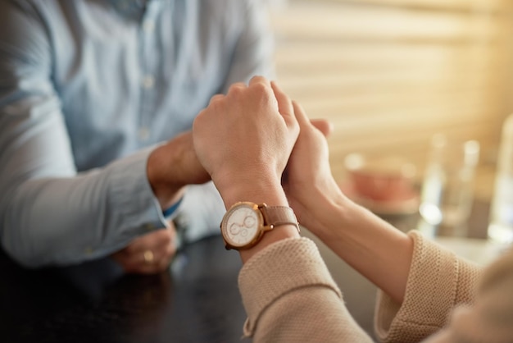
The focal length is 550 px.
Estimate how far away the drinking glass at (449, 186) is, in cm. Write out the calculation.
Opposite edges: (444, 135), (430, 224)
Physical size ≈ 21.7 cm
Size in the image = √((444 - 430)² + (224 - 135)²) = 90 px
Distance = focal length · physical size / size in the image = 550 · 21.7 / 90 = 132.6 cm
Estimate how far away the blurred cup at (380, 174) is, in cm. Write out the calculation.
Opposite edges: (345, 167), (416, 173)
Physical size ≈ 17.1 cm
Size in the image = √((416 - 345)² + (173 - 167)²) = 71 px
Distance = focal length · physical size / size in the image = 550 · 17.1 / 71 = 132.5 cm
